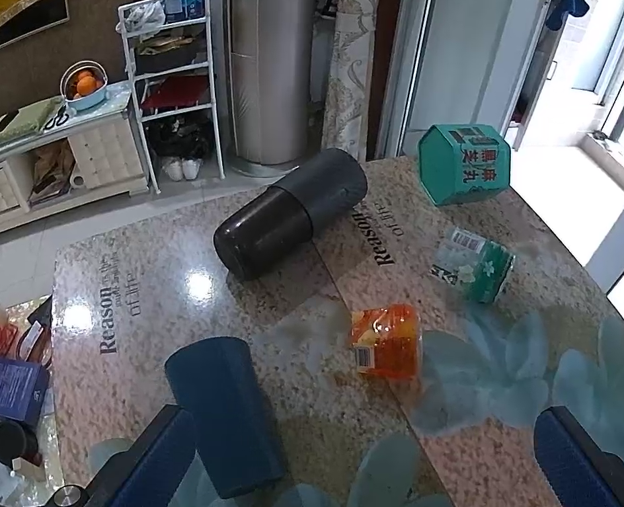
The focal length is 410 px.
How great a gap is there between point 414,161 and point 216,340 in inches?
16.60

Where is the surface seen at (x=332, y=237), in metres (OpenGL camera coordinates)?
(0.024, 0.019, -0.482)

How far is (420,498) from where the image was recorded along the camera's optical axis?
28.3 centimetres

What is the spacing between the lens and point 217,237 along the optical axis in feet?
1.321

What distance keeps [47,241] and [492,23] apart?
207.8 cm

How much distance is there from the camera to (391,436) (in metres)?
0.323

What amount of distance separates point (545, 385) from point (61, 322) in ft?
1.753

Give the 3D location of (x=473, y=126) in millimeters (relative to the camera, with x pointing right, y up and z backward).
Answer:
(207, 173, -489)

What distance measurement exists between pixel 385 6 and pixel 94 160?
4.210 ft

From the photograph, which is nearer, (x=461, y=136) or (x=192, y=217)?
(x=461, y=136)

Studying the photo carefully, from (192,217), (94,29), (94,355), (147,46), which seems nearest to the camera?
(94,355)

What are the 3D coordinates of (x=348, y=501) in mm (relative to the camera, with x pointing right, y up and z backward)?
(24, -200, -285)

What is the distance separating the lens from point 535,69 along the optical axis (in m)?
1.536

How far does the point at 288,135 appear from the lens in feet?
5.595

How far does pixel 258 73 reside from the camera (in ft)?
4.851

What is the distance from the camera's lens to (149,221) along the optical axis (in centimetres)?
50.2

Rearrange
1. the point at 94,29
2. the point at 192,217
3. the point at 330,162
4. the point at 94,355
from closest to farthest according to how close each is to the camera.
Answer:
the point at 94,355, the point at 330,162, the point at 192,217, the point at 94,29

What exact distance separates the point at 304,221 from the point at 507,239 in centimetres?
27.1

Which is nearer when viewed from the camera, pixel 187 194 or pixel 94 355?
pixel 94 355

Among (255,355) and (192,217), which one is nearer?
(255,355)

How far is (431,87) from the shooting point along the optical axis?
1.636 meters

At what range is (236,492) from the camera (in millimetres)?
256
